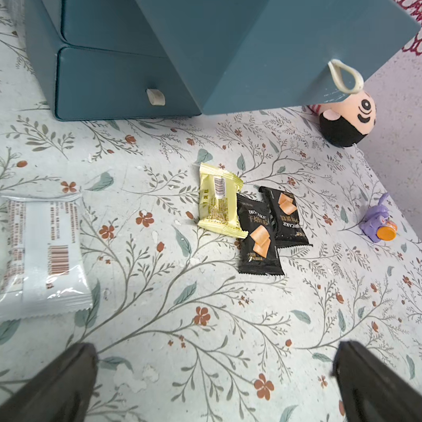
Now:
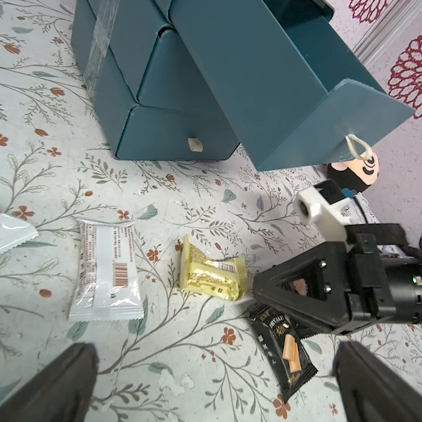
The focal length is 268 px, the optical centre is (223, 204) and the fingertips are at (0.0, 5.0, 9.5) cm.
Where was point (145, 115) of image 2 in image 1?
[80, 60]
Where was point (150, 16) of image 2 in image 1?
out of view
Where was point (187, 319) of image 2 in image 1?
[150, 302]
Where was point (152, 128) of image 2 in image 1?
[95, 77]
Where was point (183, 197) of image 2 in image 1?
[146, 161]
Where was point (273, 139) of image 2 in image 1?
[217, 64]
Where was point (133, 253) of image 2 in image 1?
[78, 232]
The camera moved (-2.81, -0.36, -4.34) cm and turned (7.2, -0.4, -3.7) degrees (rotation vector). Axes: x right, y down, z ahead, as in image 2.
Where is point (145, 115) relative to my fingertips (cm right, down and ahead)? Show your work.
Match in image 1: (80, 60)
Lens distortion: small
Corrected for the turn = (80, 60) rotated by (-7.2, 0.4, 3.7) degrees = (99, 93)
Shift in x = 99 - 145 = -46 px
Pixels from centre = 99 - 223 = -124 px
Depth = (focal length · move right - pixels from centre · move ahead) / shift = (268 · (-2.81) - (-124) · (-4.34)) / (-46) = (-753.08 - 538.16) / (-46) = -1291.24 / (-46) = 28.1 cm
Right of the camera ≈ -8.1 cm
Down from the camera ≈ -8.7 cm
From the fingertips = (right, down, depth) - fingertips = (-8.1, -8.7, 28.1) - (0.0, 5.0, 9.5) = (-8.1, -13.7, 18.6) cm
Would the fingertips close on that exact spot? no
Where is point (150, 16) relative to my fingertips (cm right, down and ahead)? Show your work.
Match in image 1: out of view, so can't triangulate
Depth by eye ≈ 22.2 cm
Right of the camera ≈ -6.0 cm
Down from the camera ≈ -14.7 cm
From the fingertips = (right, down, depth) - fingertips = (-6.0, -14.7, 22.2) - (0.0, 5.0, 9.5) = (-6.0, -19.7, 12.7) cm
Would the fingertips close on that exact spot? no
